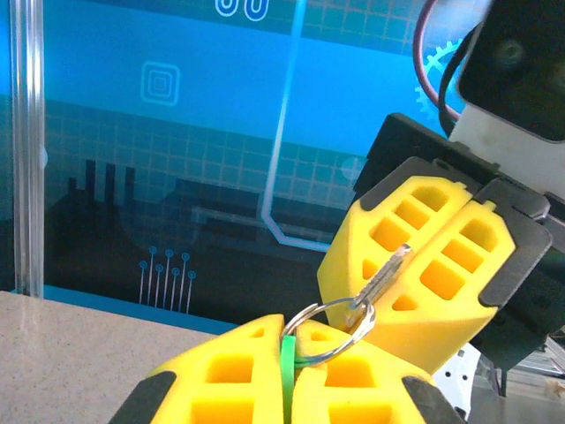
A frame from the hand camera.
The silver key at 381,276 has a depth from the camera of 9.1 centimeters.
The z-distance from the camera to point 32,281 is 75.0 centimeters.
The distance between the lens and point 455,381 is 39.8 centimeters.
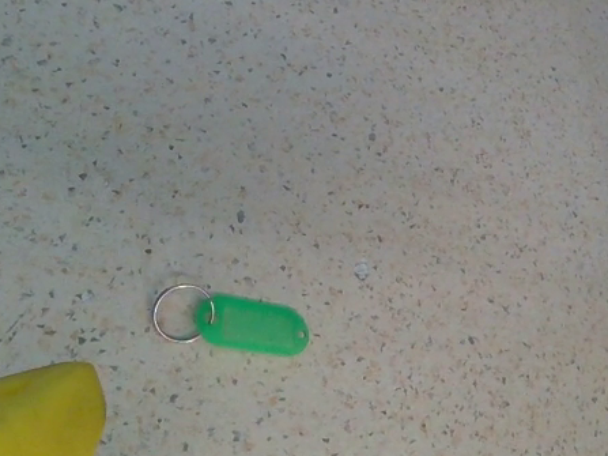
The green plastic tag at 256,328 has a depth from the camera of 22.7 centimeters.
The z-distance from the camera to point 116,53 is 23.0 centimeters.
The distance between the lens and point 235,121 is 24.6 centimeters.
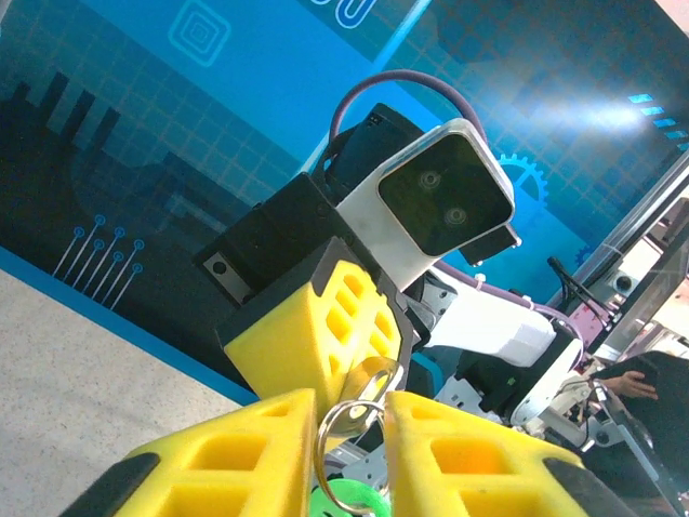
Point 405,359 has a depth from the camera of 15.2 centimeters.
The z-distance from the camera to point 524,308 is 41.2 centimeters.
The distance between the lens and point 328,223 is 17.1 centimeters.
